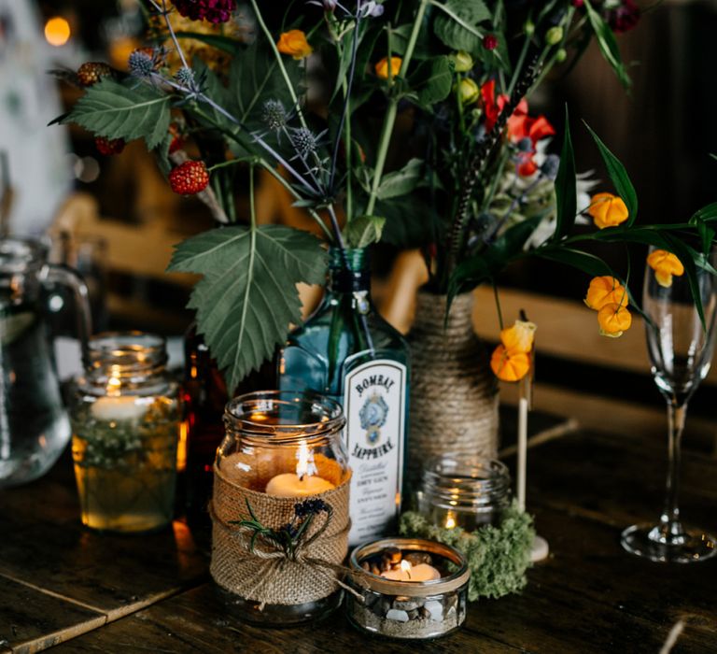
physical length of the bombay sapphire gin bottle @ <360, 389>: 10 in
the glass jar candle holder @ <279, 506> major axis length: 7 in
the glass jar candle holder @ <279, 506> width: 4 in
